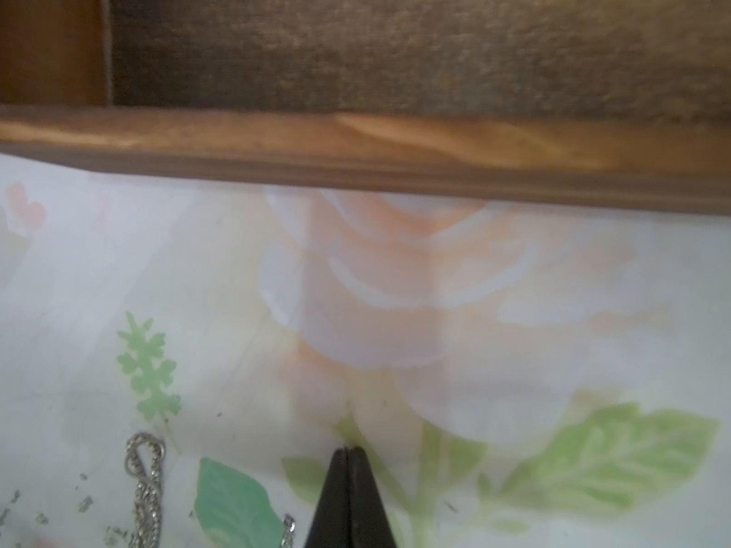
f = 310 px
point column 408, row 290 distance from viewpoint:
3.5 in
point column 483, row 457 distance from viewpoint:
3.6 in
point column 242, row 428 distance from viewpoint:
3.9 in
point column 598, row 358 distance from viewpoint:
3.4 in
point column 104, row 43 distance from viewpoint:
3.3 in
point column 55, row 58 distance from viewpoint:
2.9 in
